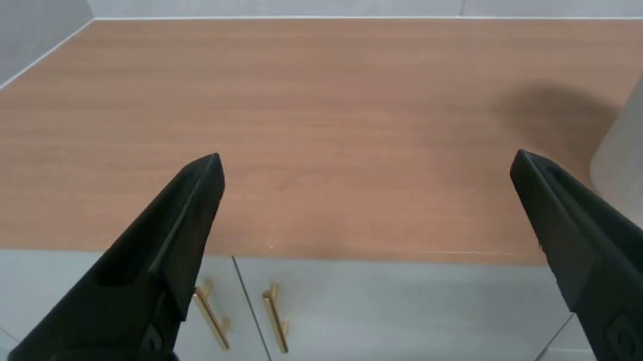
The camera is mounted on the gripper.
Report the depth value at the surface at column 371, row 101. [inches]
~22.4 inches.

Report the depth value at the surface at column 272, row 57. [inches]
~27.2 inches.

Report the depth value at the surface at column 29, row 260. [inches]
~16.8 inches.

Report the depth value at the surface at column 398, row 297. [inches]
~17.6 inches.

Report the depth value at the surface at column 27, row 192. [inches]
~18.1 inches.

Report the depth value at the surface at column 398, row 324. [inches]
~19.8 inches.

